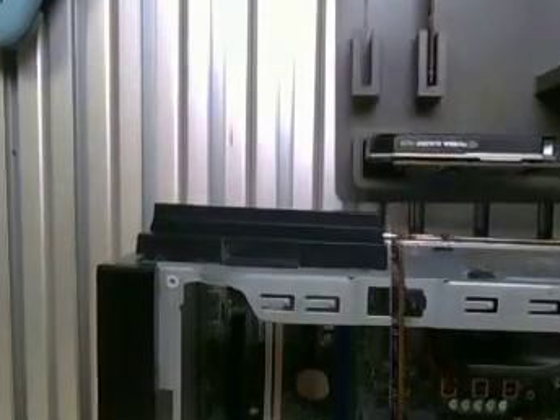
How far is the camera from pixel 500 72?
0.367 metres

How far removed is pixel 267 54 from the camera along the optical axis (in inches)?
15.09

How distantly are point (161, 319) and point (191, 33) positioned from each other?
21.4 cm

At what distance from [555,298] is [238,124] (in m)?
0.228

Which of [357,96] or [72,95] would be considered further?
[72,95]

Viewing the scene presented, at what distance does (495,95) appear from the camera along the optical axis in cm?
36.8

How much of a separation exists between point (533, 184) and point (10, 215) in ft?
1.022

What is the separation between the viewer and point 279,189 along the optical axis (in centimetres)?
38.5

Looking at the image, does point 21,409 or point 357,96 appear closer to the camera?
point 357,96

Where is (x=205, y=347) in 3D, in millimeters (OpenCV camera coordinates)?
(-43, 80, 377)

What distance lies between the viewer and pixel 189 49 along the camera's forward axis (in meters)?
0.387

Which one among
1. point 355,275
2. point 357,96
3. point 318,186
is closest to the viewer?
point 355,275

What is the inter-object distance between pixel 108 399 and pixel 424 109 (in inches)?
9.46

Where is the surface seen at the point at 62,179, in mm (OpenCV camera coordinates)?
(-127, -17, 395)

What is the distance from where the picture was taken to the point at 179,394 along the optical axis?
225 millimetres

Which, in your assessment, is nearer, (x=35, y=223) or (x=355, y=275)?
(x=355, y=275)

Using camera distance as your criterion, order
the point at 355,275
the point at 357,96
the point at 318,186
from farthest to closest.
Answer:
the point at 318,186, the point at 357,96, the point at 355,275

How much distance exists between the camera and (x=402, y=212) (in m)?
0.381

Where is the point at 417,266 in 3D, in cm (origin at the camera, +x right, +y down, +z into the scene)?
(5.3, 2.2, 24.5)

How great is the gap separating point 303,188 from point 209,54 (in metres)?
0.094

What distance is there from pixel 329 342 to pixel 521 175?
149 millimetres

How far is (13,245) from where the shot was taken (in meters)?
0.400

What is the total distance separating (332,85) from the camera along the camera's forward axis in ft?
1.248
